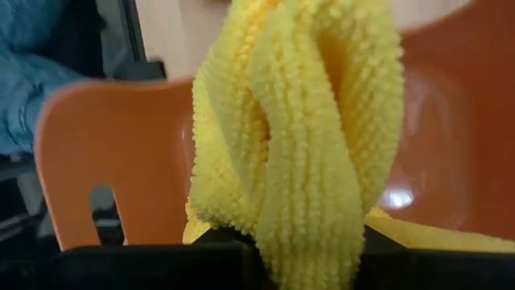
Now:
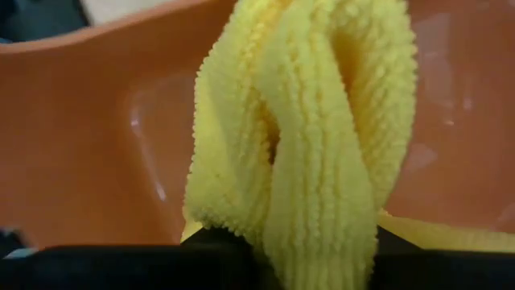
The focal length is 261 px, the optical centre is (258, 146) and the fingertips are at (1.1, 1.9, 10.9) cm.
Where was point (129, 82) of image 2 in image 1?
[180, 109]
